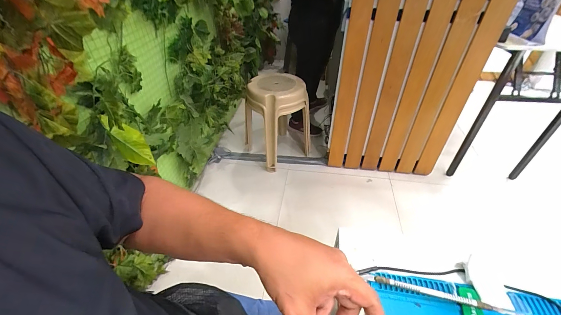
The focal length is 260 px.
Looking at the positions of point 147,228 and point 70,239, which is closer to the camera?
point 70,239

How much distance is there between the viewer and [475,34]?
104.9 centimetres

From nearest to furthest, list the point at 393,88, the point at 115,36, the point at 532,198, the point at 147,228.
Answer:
the point at 147,228
the point at 115,36
the point at 393,88
the point at 532,198

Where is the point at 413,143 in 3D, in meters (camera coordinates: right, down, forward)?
(0.742, -0.080, 1.443)

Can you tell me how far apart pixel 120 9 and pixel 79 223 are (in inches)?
40.05

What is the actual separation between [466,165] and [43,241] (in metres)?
1.871

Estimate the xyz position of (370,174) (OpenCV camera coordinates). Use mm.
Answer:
(543, 104, 1570)

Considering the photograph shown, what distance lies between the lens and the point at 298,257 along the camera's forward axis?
26.4 cm

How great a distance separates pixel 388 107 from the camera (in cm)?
132.9

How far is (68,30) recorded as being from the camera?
0.545 meters

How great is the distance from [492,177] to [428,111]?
0.711 m

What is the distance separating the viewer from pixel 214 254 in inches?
12.56

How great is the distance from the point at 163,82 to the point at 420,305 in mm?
1366

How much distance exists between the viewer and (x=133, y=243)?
13.92 inches

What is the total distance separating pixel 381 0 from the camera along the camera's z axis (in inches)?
39.08

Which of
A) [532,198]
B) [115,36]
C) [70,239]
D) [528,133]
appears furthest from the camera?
[532,198]

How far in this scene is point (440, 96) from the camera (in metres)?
1.245

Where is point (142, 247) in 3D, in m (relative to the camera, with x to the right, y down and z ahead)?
(-0.190, 0.124, 0.356)

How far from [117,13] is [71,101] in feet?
1.334

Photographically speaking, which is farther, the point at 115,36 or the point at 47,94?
the point at 115,36

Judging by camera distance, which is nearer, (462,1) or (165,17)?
(462,1)

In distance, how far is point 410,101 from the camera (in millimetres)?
1286

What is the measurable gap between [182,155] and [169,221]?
3.465ft
